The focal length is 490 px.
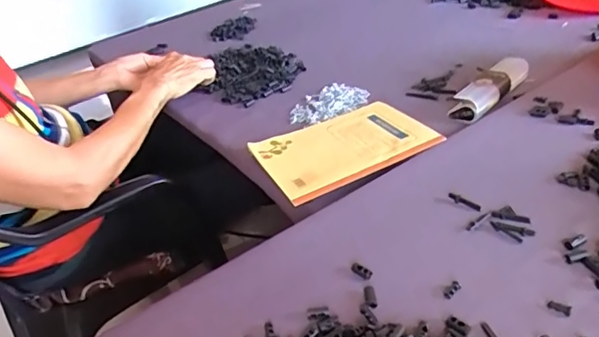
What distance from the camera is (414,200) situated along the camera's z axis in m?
0.505

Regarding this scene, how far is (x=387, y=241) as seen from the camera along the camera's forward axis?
0.461 meters

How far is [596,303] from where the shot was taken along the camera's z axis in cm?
38.7

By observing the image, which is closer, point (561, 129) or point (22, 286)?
point (561, 129)

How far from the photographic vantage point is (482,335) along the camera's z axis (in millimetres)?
374

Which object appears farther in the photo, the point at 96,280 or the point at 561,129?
the point at 96,280

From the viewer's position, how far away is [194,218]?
789 millimetres

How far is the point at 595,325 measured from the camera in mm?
370

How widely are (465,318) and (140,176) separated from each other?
1.565 feet

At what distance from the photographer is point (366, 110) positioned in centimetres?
69.4

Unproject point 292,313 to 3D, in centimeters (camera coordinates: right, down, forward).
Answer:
(-0.6, 12.0, 40.5)

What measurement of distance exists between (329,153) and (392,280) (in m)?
0.213

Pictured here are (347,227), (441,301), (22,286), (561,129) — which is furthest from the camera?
(22,286)

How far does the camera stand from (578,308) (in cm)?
38.4

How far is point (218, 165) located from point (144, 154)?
122mm

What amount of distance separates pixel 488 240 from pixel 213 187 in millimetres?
432

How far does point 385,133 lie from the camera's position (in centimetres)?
64.0

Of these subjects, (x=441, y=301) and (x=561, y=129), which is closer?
(x=441, y=301)

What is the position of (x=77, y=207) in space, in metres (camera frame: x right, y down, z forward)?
(-0.282, 0.049, 0.619)

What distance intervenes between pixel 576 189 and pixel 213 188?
489mm

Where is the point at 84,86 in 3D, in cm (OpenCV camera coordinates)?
(-36.6, -13.9, 83.1)

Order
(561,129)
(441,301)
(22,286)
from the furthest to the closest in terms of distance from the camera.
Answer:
(22,286), (561,129), (441,301)

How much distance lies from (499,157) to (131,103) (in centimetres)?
51.0
